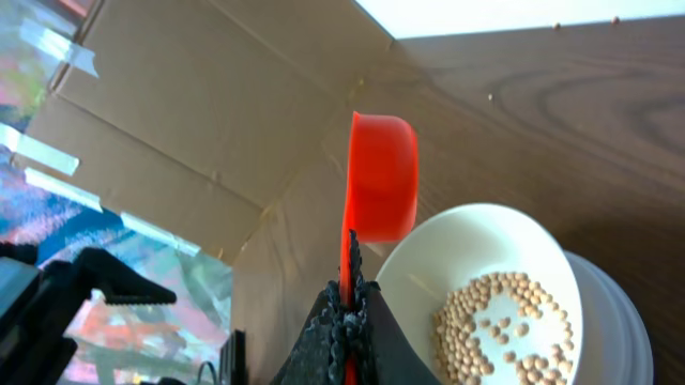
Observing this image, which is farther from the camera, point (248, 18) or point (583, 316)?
point (248, 18)

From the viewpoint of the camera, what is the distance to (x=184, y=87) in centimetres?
86.8

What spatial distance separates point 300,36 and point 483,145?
62.1 centimetres

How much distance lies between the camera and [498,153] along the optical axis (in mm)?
415

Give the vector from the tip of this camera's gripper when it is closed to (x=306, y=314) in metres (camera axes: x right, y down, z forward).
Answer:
(-0.053, 0.168, 0.472)

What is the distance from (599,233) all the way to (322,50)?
0.786m

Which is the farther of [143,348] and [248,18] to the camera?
[143,348]

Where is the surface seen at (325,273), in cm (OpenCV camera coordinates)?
(-2.2, 13.9, 58.5)

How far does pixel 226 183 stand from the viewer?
981 millimetres

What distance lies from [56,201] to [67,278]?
81.2 cm

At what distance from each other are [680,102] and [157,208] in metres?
1.049

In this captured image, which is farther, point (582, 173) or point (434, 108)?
point (434, 108)

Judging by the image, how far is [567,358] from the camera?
216 mm

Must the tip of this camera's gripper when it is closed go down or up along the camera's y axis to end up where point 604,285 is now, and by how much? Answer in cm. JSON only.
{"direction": "down", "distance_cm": 2.7}

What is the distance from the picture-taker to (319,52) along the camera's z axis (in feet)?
2.973

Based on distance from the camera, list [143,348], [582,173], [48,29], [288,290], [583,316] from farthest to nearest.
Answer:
1. [143,348]
2. [48,29]
3. [288,290]
4. [582,173]
5. [583,316]

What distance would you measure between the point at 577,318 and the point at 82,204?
43.48 inches

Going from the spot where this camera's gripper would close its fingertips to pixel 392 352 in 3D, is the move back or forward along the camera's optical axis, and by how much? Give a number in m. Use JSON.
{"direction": "back", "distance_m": 0.033}

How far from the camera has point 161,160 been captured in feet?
3.025

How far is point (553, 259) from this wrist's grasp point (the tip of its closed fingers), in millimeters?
163

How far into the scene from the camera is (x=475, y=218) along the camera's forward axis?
265 mm

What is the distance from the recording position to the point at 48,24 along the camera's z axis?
77.8 cm

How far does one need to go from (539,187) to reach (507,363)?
0.592 ft

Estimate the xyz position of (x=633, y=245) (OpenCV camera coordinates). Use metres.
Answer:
(0.219, 0.041, 0.256)

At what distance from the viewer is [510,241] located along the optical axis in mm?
258

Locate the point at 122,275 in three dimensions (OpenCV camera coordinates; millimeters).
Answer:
(-193, 76, 308)

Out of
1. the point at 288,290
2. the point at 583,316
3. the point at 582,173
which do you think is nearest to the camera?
the point at 583,316
